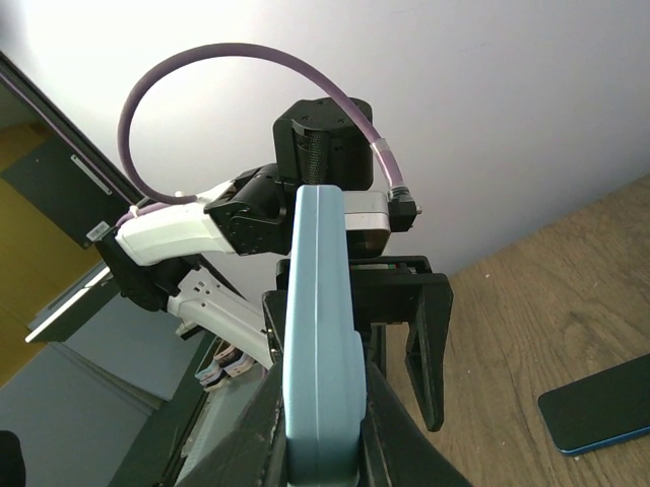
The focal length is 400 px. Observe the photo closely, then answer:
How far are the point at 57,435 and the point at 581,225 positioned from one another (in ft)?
11.771

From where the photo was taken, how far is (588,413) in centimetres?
39.1

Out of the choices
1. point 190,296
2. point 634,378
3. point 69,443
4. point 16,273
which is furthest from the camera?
point 16,273

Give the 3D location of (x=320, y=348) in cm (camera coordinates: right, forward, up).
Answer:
(0.0, 6.8, -1.8)

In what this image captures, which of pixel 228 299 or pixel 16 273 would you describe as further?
pixel 16 273

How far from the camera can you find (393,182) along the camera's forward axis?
0.735 ft

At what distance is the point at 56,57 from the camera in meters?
0.694

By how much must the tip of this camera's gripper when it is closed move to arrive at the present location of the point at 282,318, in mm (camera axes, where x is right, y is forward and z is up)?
(-25, 133, -9)

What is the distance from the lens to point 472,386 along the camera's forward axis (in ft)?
1.696

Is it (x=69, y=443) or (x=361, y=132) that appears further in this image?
(x=69, y=443)

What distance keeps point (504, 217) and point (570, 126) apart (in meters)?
0.185

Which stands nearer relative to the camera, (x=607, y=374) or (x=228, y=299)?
(x=607, y=374)

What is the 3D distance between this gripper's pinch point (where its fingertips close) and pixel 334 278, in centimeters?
3.0

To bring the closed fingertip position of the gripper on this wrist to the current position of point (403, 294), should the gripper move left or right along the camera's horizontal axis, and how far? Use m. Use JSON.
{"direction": "right", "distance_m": 0.050}

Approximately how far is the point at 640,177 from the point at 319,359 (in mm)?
741

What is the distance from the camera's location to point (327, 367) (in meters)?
0.066

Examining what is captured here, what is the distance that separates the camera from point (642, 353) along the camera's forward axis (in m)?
0.409

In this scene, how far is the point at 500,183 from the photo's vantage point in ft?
2.326

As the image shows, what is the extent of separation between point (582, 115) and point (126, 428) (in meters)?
3.776

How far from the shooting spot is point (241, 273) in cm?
88.6

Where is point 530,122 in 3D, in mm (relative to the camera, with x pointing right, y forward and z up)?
(345, 653, 201)

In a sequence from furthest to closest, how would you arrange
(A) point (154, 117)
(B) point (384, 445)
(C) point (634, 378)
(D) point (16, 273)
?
(D) point (16, 273) → (A) point (154, 117) → (C) point (634, 378) → (B) point (384, 445)

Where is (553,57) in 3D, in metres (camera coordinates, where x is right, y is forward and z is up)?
(0.354, 0.602, 0.286)

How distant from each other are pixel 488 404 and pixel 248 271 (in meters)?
0.559

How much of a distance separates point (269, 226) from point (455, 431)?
353mm

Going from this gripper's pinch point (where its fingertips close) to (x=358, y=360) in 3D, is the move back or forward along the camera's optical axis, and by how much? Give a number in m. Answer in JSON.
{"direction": "back", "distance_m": 0.025}

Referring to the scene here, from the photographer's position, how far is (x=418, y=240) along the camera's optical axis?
78.6cm
